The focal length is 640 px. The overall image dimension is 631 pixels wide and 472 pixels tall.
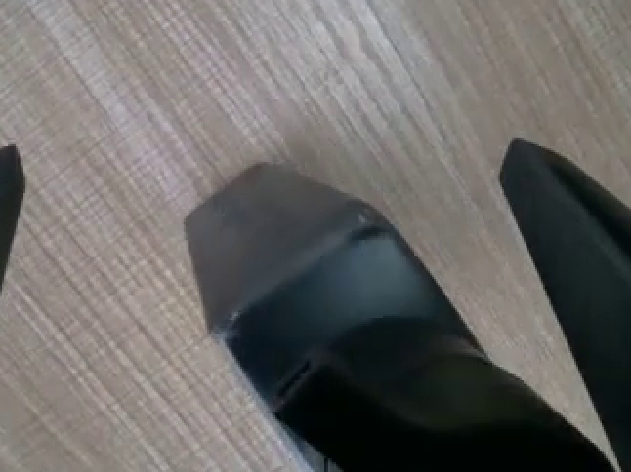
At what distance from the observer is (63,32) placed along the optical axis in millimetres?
163

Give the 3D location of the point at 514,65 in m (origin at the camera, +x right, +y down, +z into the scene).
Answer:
(0.056, -0.049, 0.192)

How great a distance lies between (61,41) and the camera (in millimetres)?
163

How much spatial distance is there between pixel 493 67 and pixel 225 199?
0.086m

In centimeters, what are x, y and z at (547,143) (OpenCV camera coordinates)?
(6.7, -2.8, 20.0)

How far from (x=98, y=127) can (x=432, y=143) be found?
9.6cm

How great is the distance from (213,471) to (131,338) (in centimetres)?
5.2

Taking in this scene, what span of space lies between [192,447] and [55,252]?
75 mm

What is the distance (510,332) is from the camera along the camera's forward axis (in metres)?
0.213

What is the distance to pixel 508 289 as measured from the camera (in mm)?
209

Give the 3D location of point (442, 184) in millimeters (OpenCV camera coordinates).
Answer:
(36, -15, 196)

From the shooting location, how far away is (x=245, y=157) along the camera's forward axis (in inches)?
7.16

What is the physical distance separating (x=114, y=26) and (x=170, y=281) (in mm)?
75

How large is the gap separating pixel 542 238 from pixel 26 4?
0.450ft

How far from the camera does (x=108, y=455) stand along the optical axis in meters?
0.196

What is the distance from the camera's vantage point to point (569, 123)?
0.200m

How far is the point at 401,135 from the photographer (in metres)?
0.190

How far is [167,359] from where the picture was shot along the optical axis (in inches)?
7.55
